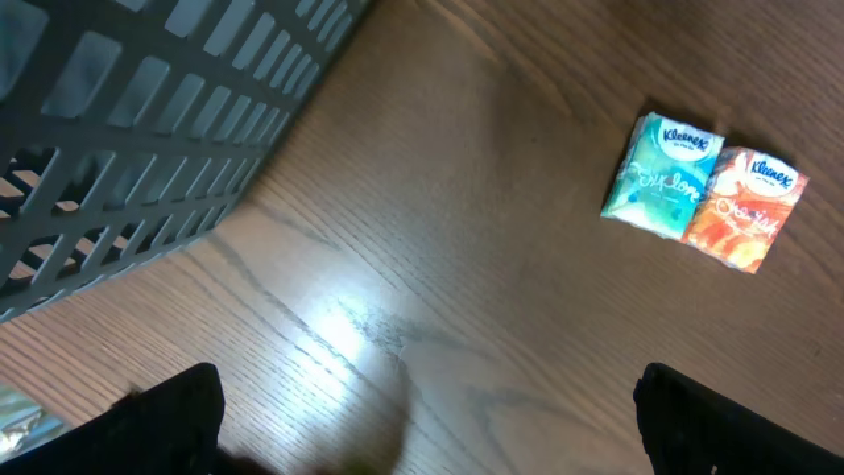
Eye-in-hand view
To push the orange Kleenex pack at x=757, y=185 off the nearer of the photo's left and right edges, which side of it do I poke, right or left?
A. right
B. left
-> B.
Does moving the teal tissue pack at x=657, y=193 to the image centre require increasing its x-coordinate?
A. yes
B. no
-> B.
Suppose the image is cut in two down the middle and only the right piece is saved. Is the orange Kleenex pack at x=757, y=185 in the saved piece?
A. yes
B. no
-> A.
